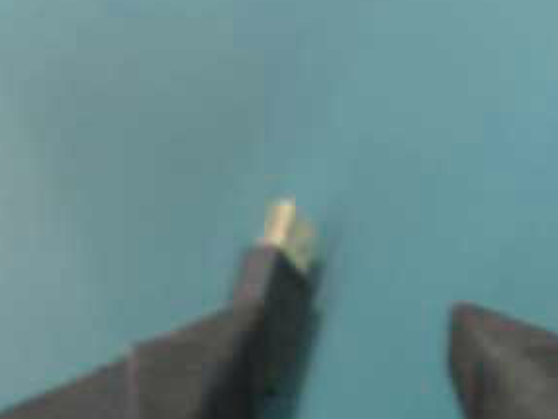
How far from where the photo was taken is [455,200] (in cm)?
28.1

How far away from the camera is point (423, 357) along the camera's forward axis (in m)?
0.255

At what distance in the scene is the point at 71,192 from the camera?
0.268 m

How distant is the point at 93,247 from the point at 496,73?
0.108 meters

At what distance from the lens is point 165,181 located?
0.273 metres

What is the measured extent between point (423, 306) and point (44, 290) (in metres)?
0.077

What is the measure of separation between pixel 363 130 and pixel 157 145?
0.047 meters

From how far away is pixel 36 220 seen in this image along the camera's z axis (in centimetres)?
26.3

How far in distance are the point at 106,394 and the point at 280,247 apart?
0.503ft

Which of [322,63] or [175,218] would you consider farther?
[322,63]

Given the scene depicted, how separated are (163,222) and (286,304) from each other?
0.035 m

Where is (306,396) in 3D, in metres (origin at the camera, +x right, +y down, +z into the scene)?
(0.005, 0.036, 0.247)

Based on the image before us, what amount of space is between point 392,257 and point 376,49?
60 millimetres

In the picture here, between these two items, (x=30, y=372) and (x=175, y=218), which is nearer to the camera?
(x=30, y=372)

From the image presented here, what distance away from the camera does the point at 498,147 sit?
0.957 ft

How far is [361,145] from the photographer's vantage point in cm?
28.7

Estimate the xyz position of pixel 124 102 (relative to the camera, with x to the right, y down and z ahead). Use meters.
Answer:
(-0.034, -0.024, 0.285)

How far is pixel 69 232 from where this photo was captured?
10.32 inches

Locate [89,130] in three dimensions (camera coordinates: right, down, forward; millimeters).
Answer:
(-41, -17, 279)

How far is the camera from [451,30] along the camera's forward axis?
1.026 ft

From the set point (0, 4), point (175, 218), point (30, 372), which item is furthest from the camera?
point (0, 4)

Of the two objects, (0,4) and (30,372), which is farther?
(0,4)

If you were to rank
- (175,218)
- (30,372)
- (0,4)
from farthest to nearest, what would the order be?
(0,4) → (175,218) → (30,372)
